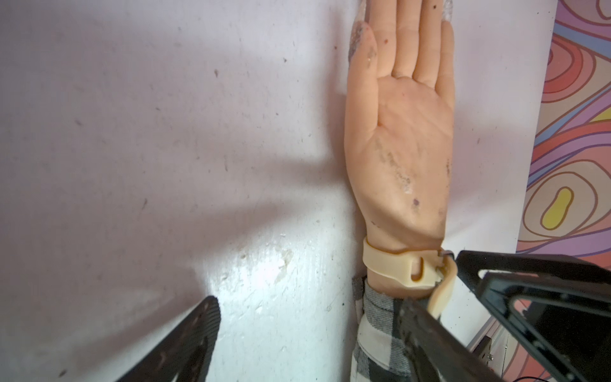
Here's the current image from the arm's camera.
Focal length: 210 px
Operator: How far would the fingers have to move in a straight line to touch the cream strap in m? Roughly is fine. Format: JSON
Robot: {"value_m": 0.09}
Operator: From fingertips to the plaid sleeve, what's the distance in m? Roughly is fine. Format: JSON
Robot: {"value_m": 0.09}
